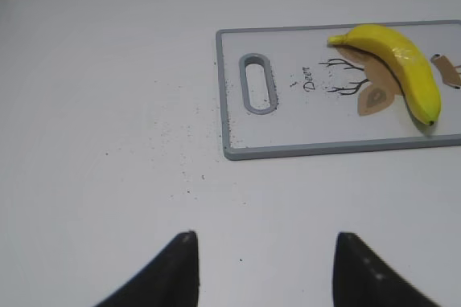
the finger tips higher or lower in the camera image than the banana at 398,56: Lower.
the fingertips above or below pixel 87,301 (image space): Above.
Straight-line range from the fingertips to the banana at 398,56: 413 mm.
